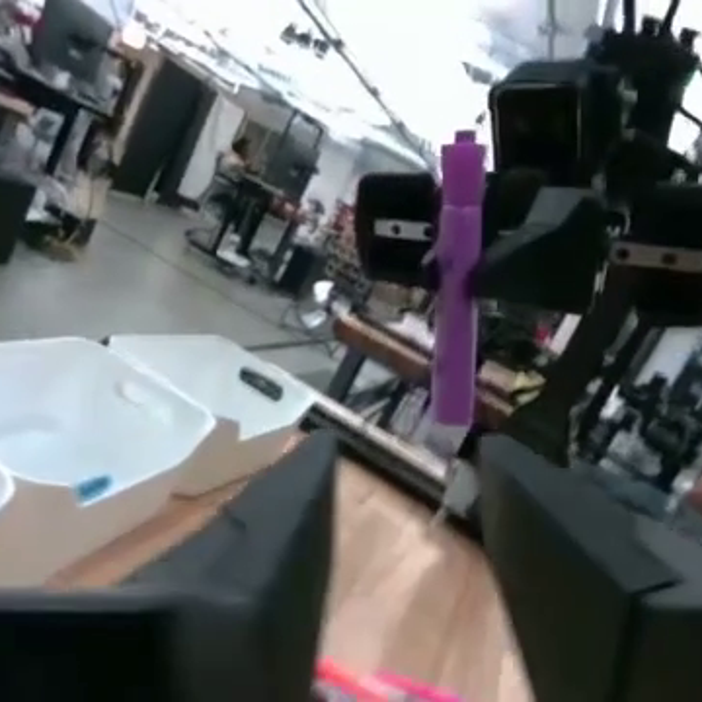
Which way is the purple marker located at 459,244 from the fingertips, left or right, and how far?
2.9 centimeters to the right, more or less.

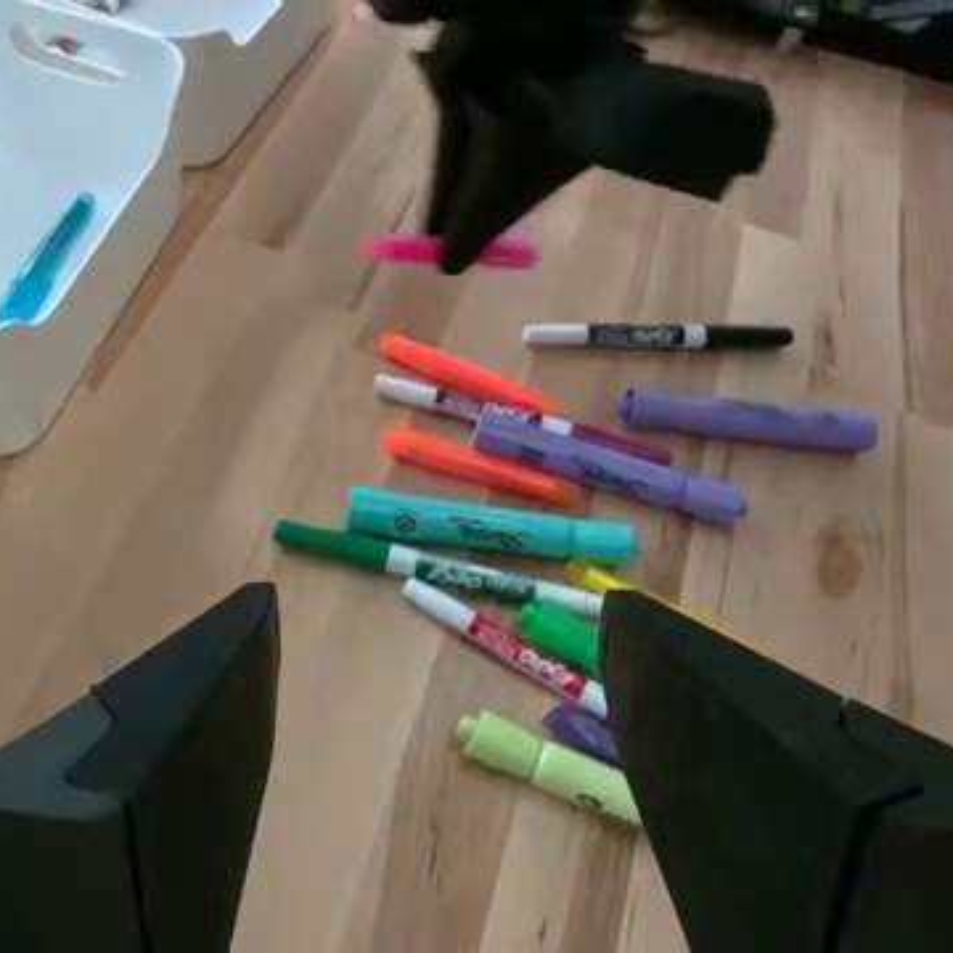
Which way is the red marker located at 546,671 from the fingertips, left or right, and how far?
5.3 centimeters to the right, more or less.

